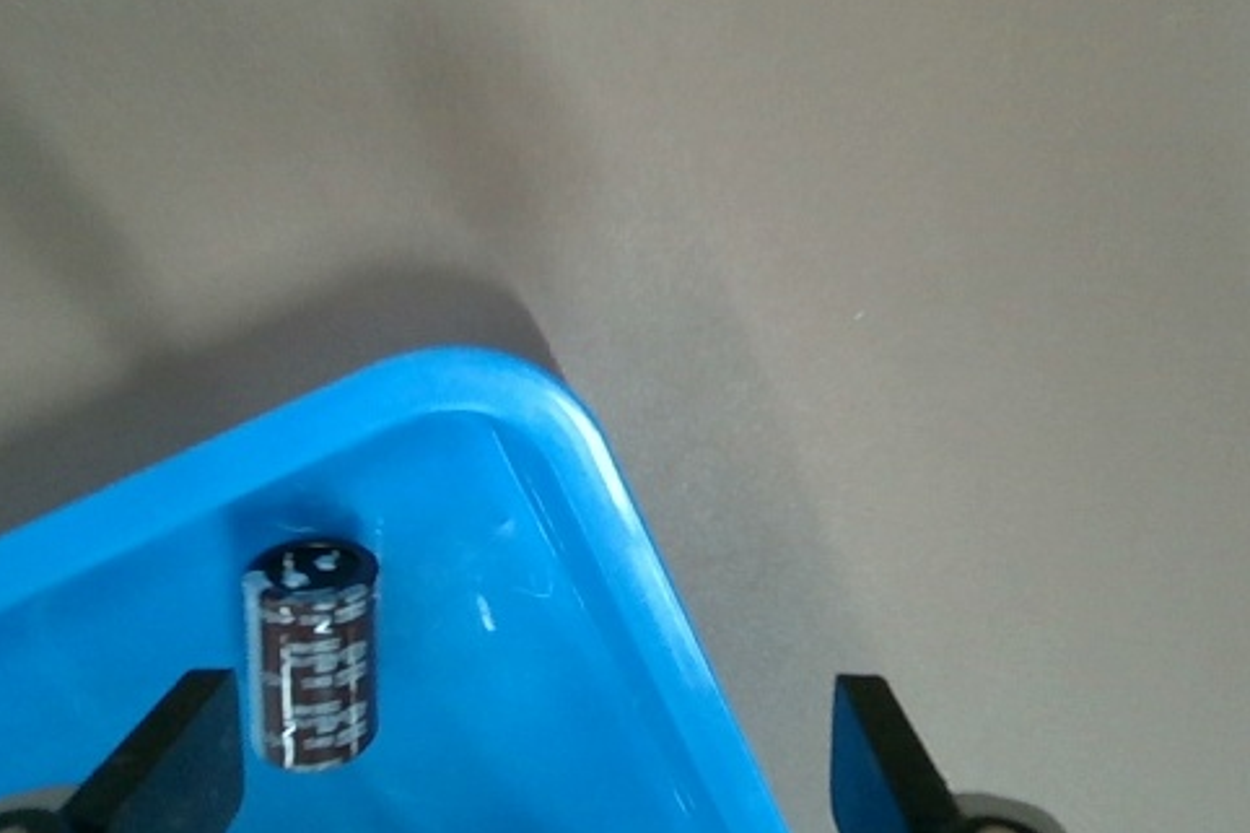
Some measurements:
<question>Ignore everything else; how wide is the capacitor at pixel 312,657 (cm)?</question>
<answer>2.8 centimetres</answer>
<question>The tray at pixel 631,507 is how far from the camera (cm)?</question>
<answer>22.6 centimetres</answer>
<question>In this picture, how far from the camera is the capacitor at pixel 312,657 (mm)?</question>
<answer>226 millimetres</answer>
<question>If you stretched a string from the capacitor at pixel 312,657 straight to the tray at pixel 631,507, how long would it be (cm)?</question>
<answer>7.9 centimetres</answer>
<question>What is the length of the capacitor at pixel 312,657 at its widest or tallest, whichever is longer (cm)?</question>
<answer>5.2 centimetres</answer>
